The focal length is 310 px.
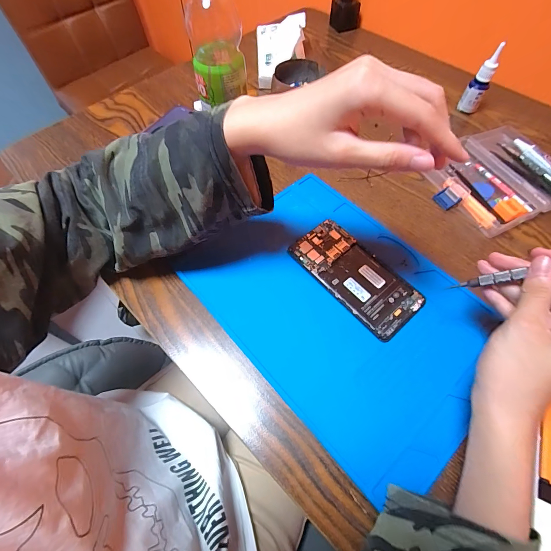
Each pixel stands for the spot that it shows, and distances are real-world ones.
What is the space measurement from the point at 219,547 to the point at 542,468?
0.340 meters

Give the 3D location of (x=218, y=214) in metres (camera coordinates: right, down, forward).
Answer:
(-0.053, -0.056, 0.283)

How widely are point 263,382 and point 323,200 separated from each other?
9.59 inches

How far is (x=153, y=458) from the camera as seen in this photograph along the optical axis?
0.403 metres

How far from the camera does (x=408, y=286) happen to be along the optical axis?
34.1 cm

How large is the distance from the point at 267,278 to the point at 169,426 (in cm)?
30.0

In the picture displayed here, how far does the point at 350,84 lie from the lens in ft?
0.583

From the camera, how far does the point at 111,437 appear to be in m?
0.346

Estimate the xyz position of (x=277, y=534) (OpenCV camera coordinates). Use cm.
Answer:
(0.2, 36.8, 43.7)

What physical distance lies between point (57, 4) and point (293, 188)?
119.7 cm

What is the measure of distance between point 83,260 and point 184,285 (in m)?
0.100

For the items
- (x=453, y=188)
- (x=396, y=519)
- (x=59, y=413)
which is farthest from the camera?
(x=453, y=188)

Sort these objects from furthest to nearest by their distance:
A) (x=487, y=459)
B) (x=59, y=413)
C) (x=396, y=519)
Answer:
(x=59, y=413), (x=396, y=519), (x=487, y=459)

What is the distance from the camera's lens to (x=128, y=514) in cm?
32.2

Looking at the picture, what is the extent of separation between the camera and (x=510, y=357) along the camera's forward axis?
0.203m

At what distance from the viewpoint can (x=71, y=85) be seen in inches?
43.89

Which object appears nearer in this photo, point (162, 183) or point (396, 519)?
point (396, 519)

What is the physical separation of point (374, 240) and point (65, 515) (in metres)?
0.389

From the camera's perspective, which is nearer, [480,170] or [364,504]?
[364,504]

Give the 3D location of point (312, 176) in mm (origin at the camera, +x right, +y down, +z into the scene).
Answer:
(51, -138, 425)

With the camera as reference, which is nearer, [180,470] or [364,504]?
[364,504]

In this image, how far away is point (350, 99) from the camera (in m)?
0.179

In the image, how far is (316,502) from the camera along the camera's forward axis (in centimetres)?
25.0
